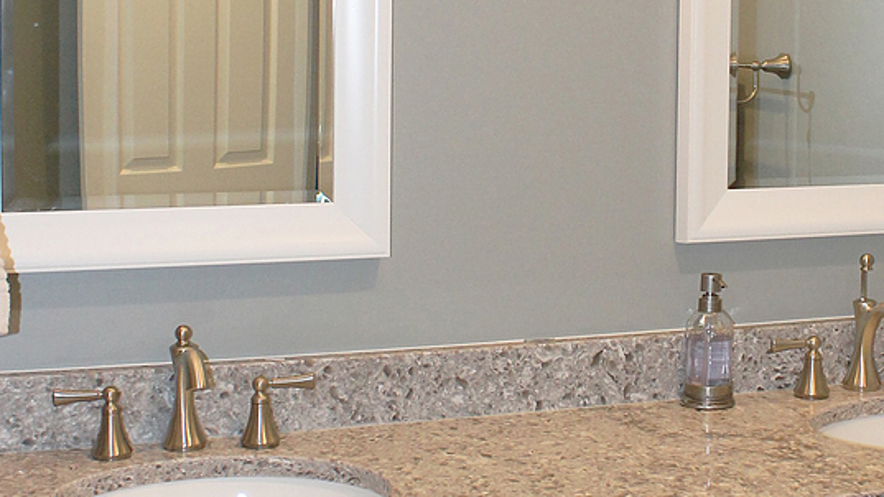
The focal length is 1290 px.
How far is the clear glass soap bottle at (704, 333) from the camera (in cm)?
182.8
